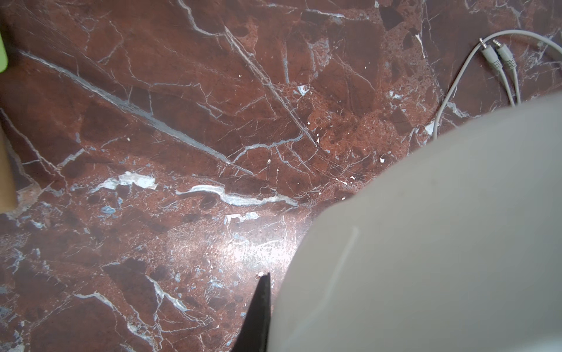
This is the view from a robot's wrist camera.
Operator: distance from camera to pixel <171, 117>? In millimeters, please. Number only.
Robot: 188
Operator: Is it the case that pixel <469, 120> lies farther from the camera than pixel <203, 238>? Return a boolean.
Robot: True
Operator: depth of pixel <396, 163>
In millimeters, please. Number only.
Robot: 244
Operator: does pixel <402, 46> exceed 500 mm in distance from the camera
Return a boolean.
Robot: False
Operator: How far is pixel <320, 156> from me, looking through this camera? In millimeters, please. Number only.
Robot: 222
